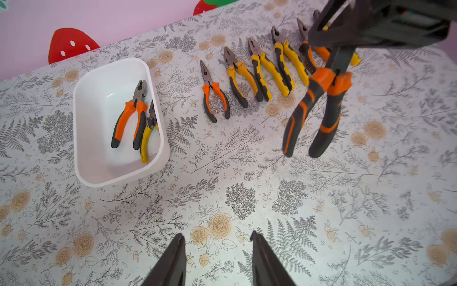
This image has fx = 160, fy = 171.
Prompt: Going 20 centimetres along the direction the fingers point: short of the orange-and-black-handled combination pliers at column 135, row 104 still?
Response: Yes

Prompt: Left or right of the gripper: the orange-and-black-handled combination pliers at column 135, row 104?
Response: Left

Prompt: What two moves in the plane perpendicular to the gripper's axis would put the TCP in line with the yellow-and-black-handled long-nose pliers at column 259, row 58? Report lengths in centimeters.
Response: Right: 8.3 centimetres, up: 9.6 centimetres

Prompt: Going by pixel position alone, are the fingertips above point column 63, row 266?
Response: Yes

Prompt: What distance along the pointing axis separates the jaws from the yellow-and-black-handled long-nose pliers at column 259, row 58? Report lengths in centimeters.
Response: 34.7 centimetres

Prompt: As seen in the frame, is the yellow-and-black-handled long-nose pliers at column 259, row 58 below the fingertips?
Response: No

